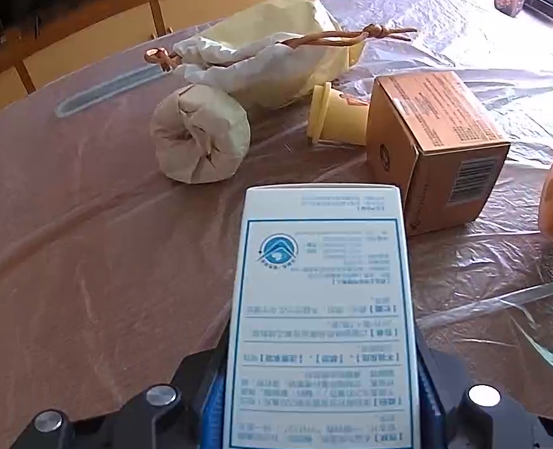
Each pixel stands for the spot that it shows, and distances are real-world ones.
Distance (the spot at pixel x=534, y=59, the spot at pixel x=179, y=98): 33.0 cm
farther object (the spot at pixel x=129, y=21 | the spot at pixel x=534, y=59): the spot at pixel x=129, y=21
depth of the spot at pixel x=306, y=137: 22.7 cm
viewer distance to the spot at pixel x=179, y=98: 18.0 cm
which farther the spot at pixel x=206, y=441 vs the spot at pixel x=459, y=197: the spot at pixel x=459, y=197
